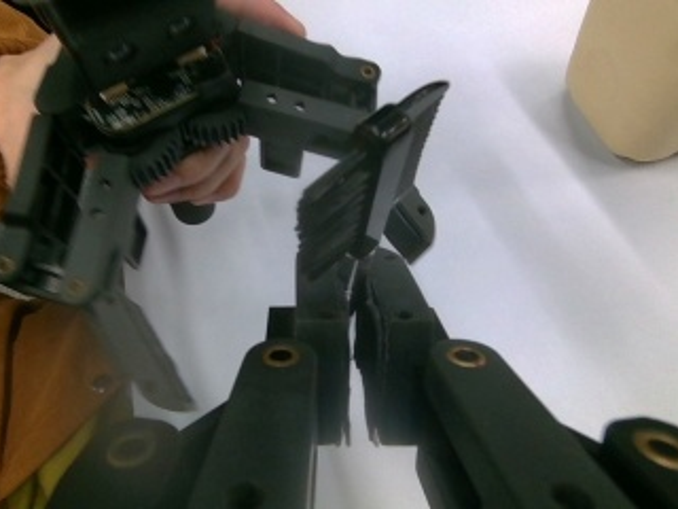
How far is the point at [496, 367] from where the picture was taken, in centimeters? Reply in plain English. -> The point at [496, 367] lies at roughly 7.0 centimeters from the camera.
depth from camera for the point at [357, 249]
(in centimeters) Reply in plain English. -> Along the camera's viewing axis, the point at [357, 249] is 8.5 centimeters out.
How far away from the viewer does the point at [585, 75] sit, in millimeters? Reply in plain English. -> The depth of the point at [585, 75] is 272 millimeters.
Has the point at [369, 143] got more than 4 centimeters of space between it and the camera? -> yes
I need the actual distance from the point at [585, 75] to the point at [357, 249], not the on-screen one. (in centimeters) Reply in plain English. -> The straight-line distance between the point at [585, 75] and the point at [357, 249] is 25.3 centimeters.
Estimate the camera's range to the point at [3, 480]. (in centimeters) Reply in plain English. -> In camera coordinates, the point at [3, 480] has a depth of 27.8 centimeters.
